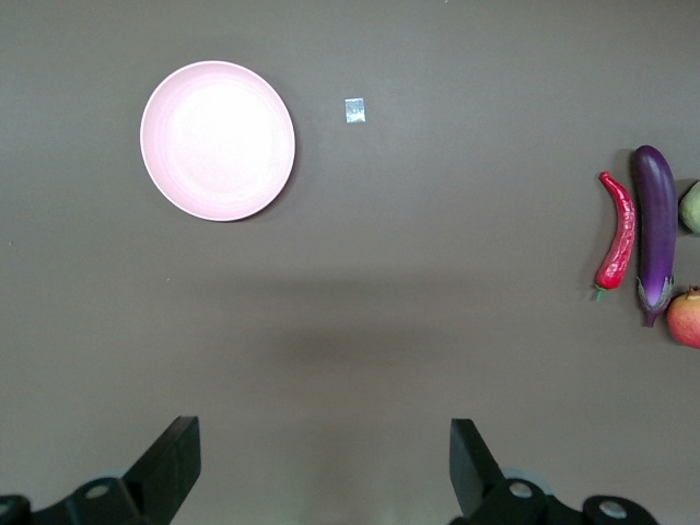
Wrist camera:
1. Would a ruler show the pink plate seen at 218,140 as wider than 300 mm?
no
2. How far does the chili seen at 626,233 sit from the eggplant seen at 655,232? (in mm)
34
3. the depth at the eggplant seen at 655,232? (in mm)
556
